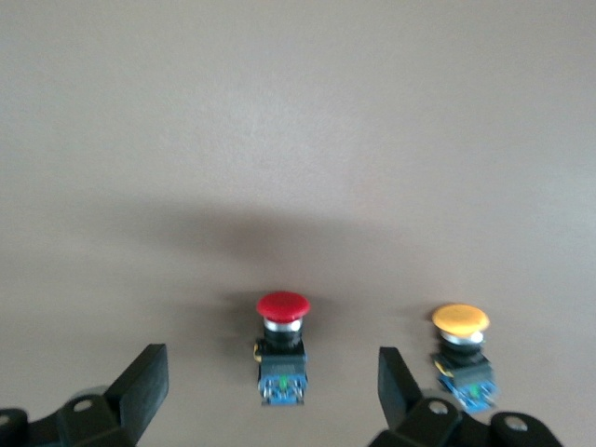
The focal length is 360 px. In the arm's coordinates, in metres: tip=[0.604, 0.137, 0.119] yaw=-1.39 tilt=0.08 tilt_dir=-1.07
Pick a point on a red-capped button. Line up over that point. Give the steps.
Red-capped button: at (282, 307)
Going straight down, the gripper lands at: (273, 287)
Gap right in the image ≈ 0.007 m
Gap up in the image ≈ -0.010 m
Image right, in the arm's axes = (cos(yaw), sin(yaw)) = (cos(-1.39), sin(-1.39)) = (0.180, -0.984)
Image up, in the arm's axes = (-sin(yaw), cos(yaw)) = (0.984, 0.180)
Move = gap right * image right + gap up * image up = 0.007 * (0.180, -0.984) + (-0.010) * (0.984, 0.180) = (-0.009, -0.009) m
New position = tip + move = (0.604, 0.137) + (-0.009, -0.009) = (0.595, 0.128) m
Length of the move = sqrt((-0.009)^2 + (-0.009)^2) = 0.013 m
Lined up before moving (within 0.02 m)? 0.013 < 0.02, so yes
